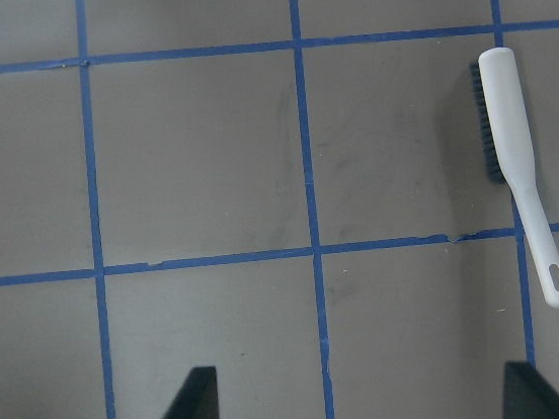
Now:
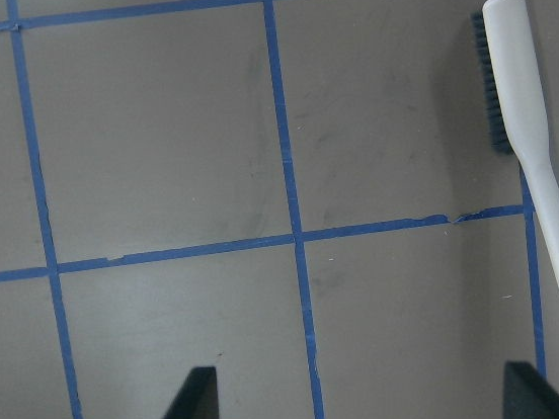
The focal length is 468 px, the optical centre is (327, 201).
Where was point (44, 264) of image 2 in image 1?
[92, 267]
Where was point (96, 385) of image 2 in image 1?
[130, 379]
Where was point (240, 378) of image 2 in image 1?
[260, 376]
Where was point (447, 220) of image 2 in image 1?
[447, 239]
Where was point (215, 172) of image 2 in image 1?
[246, 191]
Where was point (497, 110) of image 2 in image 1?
[491, 145]
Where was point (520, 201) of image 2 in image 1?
[512, 225]
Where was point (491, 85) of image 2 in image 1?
[486, 123]
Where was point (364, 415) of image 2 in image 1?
[370, 416]
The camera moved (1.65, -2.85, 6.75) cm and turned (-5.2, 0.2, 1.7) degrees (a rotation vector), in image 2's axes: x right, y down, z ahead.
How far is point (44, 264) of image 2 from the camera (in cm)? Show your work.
Match in image 1: (92, 267)
Lens distortion: small
Corrected for the turn = (92, 267) rotated by (5.2, -0.2, -1.7) degrees = (94, 231)
Parallax in x = 94 - 44 = 50 px
Pixels from centre = 94 - 327 = -233 px
Depth = (focal length * move right - pixels from centre * move ahead) / parallax = (468 * 1.65 - (-233) * 6.75) / 50 = (772.2 - (-1572.75)) / 50 = 2344.95 / 50 = 46.9 cm
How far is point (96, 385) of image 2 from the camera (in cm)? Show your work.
Match in image 1: (130, 379)
Lens distortion: small
Corrected for the turn = (130, 379) rotated by (5.2, -0.2, -1.7) degrees = (139, 338)
Parallax in y = 338 - 385 = -47 px
Pixels from centre = 338 - 201 = 137 px
Depth = (focal length * move down - pixels from centre * move ahead) / parallax = (468 * (-2.85) - 137 * 6.75) / (-47) = (-1333.8 - 924.75) / (-47) = -2258.55 / (-47) = 48.1 cm
